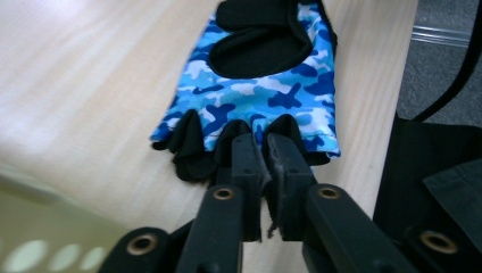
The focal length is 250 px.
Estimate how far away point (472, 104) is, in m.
0.86
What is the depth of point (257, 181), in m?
0.07
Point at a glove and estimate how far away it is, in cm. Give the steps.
Pixel: (256, 88)
Opposite edges: (177, 91), (333, 86)
Apparent size = sqrt((333 - 177)^2 + (91 - 86)^2) = 156 px
Actual size: about 8.3 cm
Distance = focal length * actual size / apparent size = 250 * 8.3 / 156 = 13.3 cm
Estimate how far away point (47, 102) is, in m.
0.18
